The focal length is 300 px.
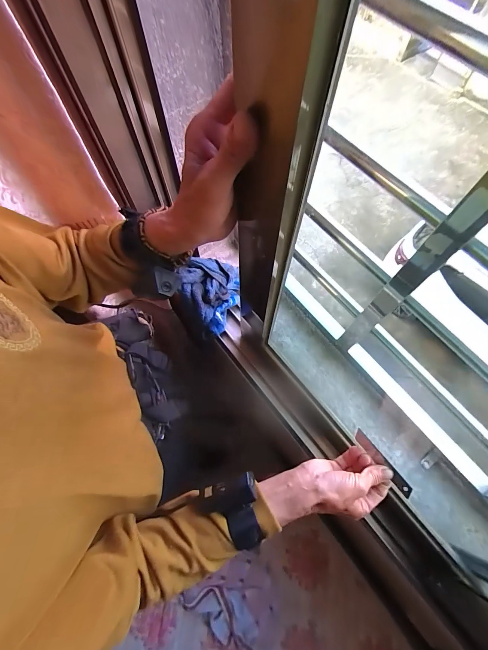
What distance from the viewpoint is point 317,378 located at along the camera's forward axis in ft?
2.006

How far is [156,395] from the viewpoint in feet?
1.613

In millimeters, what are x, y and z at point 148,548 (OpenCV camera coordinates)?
(-109, 256, 341)

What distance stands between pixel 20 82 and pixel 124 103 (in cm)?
16.1

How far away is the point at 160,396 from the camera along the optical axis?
0.497 metres

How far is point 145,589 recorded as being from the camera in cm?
32.3

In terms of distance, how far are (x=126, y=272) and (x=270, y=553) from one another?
3.110ft

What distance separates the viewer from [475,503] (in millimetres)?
529

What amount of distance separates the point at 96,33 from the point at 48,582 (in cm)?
50.9

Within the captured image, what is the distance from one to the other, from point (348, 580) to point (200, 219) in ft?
3.465

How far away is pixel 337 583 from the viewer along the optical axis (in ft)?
2.789

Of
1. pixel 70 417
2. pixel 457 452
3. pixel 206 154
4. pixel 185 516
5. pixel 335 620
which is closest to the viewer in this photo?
pixel 206 154

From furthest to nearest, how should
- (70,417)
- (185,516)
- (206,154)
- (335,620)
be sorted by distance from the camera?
(335,620)
(185,516)
(70,417)
(206,154)

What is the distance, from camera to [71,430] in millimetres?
259

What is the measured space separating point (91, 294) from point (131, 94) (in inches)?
10.12

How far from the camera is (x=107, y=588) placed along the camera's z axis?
11.12 inches

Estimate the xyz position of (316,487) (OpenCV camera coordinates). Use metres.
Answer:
(0.091, 0.203, 0.371)

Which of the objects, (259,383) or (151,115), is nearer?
(151,115)

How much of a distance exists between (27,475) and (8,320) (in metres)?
0.110

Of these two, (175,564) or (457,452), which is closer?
(175,564)

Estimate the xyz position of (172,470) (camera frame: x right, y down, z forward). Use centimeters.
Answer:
(-19.8, 40.3, 82.5)

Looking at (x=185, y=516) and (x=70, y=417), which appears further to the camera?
(x=185, y=516)

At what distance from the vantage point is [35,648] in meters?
0.213
